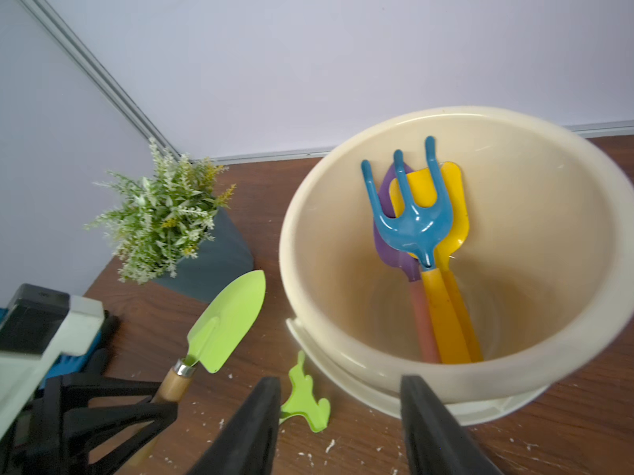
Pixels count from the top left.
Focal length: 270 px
<question>Sideways adjustment for the yellow trowel at (454,206), in cm?</question>
<answer>The TCP must translate sideways to align with the yellow trowel at (454,206), by 10.9 centimeters to the right.</answer>
<question>Sideways adjustment for the blue fork at (408,222), in cm?</question>
<answer>The TCP must translate sideways to align with the blue fork at (408,222), by 6.6 centimeters to the right.</answer>
<question>By how much should the gripper move forward to bring its tips level with the yellow trowel at (454,206), in cm?</question>
<answer>Depth-wise, along the approach, the yellow trowel at (454,206) lies in front of the fingers by 15.9 centimeters.</answer>
